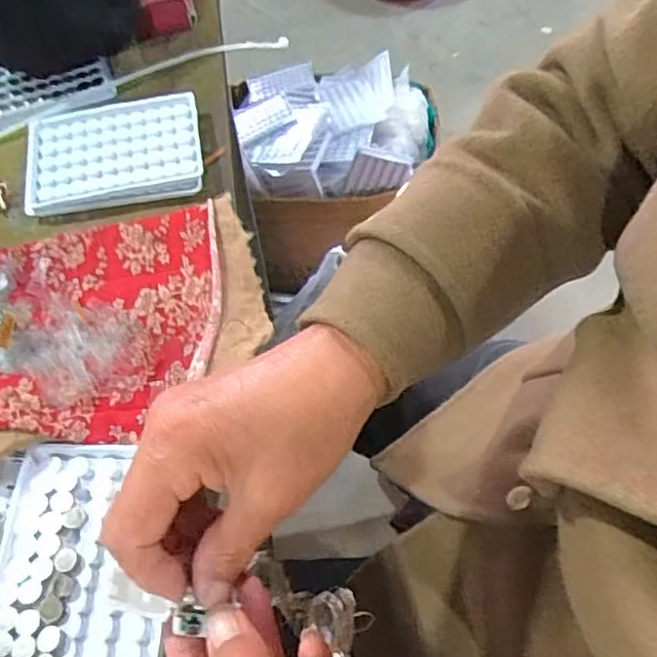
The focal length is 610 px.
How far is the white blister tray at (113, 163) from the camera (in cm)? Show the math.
Opposite edges: (25, 169), (201, 142)
Real span: about 13.4 cm
Apparent span = sqrt((201 - 25)^2 + (169 - 142)^2) = 178 px
Distance from the camera = focal length * real span / apparent span = 610 * 13.4 / 178 = 45.9 cm
